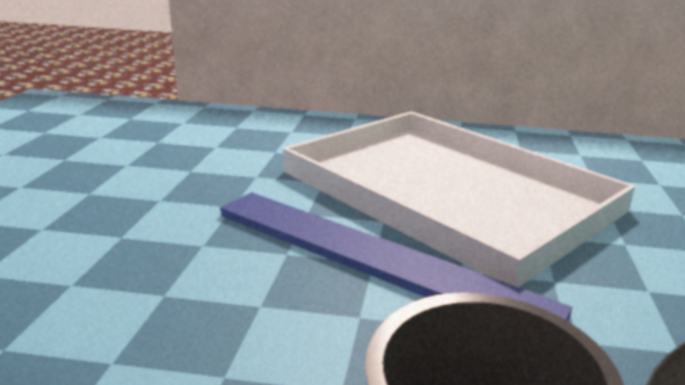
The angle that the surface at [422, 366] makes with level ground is 83°.
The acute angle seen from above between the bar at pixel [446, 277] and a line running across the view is 36°.
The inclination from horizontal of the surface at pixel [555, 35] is 90°.
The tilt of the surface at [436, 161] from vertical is 90°.
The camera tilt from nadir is 64°.
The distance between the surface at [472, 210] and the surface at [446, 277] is 8.8 centimeters.
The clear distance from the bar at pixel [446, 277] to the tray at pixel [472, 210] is 0.6 centimeters.
